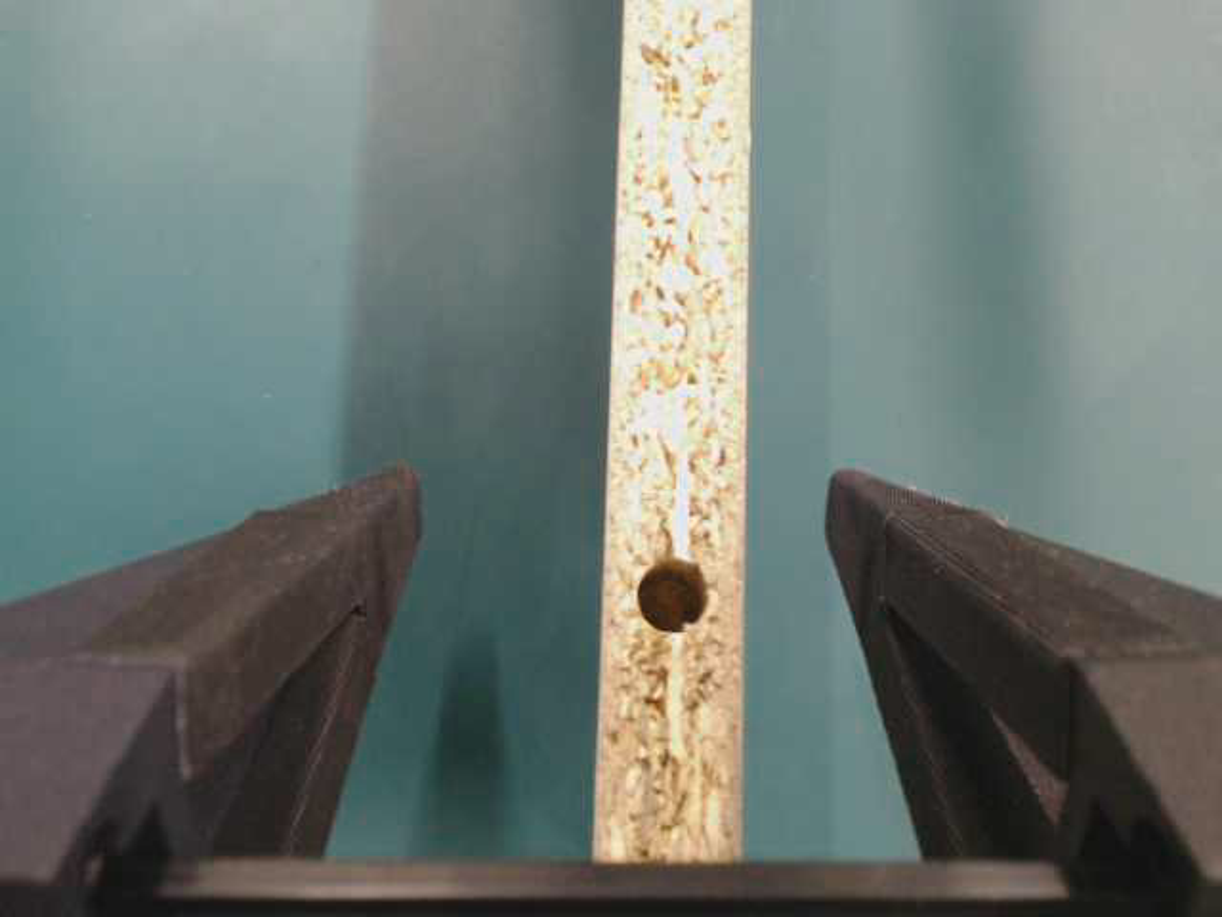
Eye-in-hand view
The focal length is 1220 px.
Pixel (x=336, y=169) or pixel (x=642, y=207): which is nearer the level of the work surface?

pixel (x=336, y=169)

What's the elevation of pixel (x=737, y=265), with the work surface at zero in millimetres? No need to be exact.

50 mm

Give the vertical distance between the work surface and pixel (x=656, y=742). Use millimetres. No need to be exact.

53 mm

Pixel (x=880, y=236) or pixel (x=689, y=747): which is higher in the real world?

pixel (x=689, y=747)

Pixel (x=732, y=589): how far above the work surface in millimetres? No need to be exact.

51 mm

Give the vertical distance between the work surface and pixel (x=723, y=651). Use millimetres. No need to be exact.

52 mm

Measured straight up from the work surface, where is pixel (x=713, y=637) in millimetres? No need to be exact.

52 mm

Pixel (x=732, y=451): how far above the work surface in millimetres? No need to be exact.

51 mm

